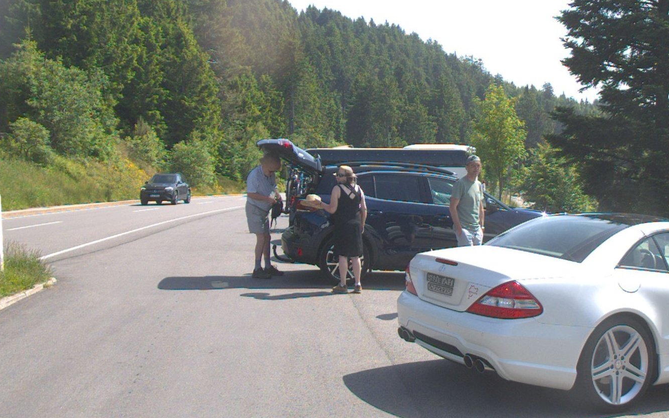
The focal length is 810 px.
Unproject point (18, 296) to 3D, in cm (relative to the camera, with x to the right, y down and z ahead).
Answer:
(-364, 96, 962)

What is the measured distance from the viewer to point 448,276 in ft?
19.5

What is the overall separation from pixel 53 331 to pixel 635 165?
15.9m

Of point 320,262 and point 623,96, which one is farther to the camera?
point 623,96

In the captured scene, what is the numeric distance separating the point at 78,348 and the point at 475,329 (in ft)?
12.0

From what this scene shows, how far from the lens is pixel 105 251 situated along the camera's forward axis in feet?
51.2

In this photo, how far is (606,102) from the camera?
19.2 meters

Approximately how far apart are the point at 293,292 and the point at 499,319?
5502 millimetres

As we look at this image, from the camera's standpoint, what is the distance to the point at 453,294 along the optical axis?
19.1ft

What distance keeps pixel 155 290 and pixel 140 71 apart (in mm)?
69218

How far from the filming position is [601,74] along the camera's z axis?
1947 centimetres

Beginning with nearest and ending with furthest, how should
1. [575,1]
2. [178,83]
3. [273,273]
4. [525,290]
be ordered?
[525,290], [273,273], [575,1], [178,83]

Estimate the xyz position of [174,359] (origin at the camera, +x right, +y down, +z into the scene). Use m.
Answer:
(-1.32, 1.19, 6.86)

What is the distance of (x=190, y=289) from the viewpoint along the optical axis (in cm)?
1072

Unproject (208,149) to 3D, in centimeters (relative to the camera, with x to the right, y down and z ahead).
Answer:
(-1150, -524, 7503)

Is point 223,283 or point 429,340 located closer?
point 429,340

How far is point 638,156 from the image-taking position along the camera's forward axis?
767 inches

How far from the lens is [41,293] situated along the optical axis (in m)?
10.3

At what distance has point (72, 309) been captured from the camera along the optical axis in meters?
9.22

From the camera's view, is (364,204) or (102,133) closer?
(364,204)

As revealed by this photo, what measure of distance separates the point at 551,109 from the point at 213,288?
485 inches

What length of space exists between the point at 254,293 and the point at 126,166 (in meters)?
53.4

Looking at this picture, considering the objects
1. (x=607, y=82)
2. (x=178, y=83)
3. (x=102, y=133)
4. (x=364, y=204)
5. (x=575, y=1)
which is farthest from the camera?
(x=178, y=83)
